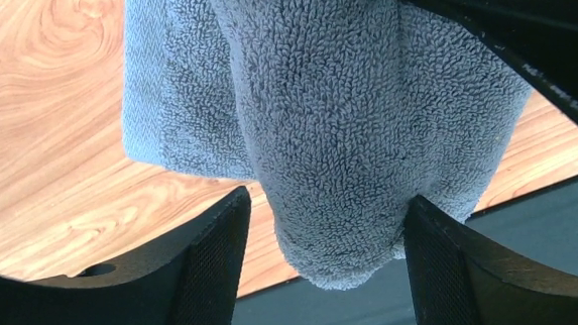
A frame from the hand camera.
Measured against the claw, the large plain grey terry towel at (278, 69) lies left.
